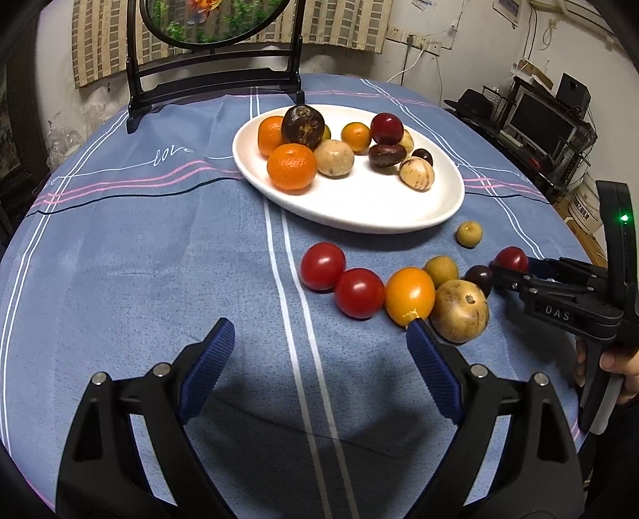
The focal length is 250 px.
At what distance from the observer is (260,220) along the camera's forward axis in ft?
0.643

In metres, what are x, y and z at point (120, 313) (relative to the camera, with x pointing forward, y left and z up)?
(0.127, 0.141, -0.043)

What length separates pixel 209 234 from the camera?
18.3 cm

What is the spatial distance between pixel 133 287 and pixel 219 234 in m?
0.082

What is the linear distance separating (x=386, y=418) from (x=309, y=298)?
0.301 feet

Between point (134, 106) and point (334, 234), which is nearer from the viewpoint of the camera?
point (334, 234)

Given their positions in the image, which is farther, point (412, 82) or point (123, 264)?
point (412, 82)

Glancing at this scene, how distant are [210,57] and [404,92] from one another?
1.626 feet

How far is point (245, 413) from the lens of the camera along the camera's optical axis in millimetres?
109

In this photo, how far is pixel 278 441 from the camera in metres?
0.101

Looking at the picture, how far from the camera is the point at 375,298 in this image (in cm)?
14.3

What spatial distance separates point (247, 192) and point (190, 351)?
154 mm

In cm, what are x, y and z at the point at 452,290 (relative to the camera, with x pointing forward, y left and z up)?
(14.5, -8.8, -2.5)

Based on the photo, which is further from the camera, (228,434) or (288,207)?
(288,207)

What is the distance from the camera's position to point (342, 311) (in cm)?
14.8

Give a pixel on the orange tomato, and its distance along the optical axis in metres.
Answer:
(409, 296), 0.139 metres

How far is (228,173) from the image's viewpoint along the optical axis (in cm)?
22.3

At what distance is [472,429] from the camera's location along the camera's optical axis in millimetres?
43
